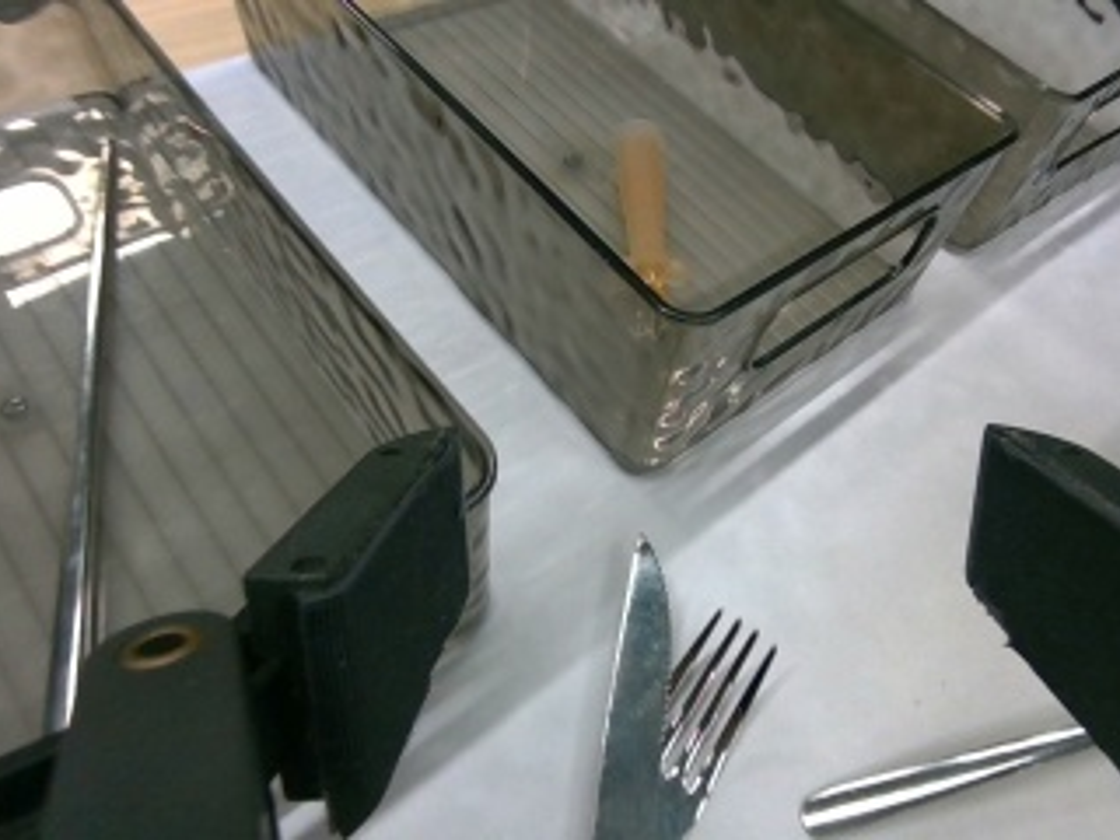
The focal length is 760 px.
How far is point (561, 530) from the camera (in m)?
0.22
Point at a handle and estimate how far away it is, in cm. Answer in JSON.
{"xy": [845, 806], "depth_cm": 19.4}
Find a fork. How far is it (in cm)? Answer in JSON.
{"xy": [708, 705], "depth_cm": 20.3}
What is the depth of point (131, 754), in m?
0.05
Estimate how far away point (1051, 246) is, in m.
0.34
